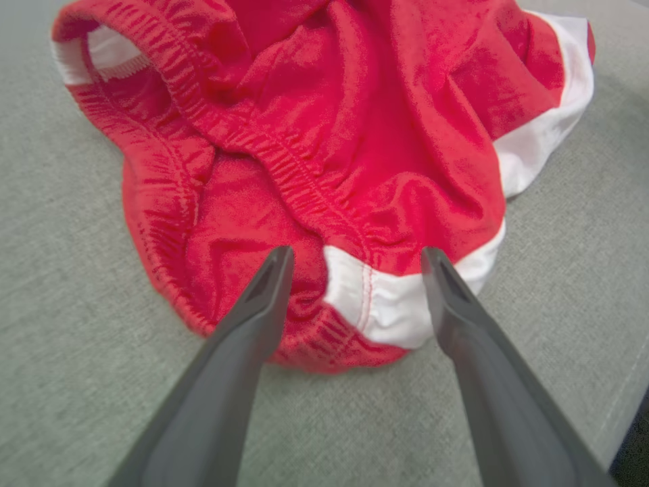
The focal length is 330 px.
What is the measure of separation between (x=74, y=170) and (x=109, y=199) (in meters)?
0.03

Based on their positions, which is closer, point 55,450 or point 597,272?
point 55,450

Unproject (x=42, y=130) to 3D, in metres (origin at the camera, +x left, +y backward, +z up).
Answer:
(0.139, -0.175, 0.056)

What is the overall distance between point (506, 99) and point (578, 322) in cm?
10.1

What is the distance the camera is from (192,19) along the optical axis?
13.8 cm

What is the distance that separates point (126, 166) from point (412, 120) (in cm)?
12.1

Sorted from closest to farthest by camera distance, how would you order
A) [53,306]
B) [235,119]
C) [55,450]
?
1. [55,450]
2. [53,306]
3. [235,119]

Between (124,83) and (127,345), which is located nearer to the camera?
(127,345)

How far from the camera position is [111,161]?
0.16m

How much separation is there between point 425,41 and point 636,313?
151 millimetres

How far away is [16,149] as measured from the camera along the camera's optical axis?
16.8 centimetres

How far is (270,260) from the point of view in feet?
0.32

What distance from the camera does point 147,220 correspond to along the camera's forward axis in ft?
0.42

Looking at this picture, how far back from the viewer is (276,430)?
0.350 ft

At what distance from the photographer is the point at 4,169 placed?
0.529 ft

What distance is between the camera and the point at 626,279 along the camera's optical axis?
0.433 feet

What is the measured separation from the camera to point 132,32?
0.430 ft

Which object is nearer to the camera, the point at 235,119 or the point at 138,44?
the point at 138,44

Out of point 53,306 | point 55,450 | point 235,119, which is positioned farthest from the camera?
point 235,119

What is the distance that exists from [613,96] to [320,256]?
0.24m

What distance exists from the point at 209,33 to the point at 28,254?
0.11m

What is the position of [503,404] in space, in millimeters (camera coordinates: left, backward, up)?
(-33, -58, -30)

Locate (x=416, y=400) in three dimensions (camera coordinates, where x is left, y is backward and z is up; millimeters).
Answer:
(-31, -109, -53)
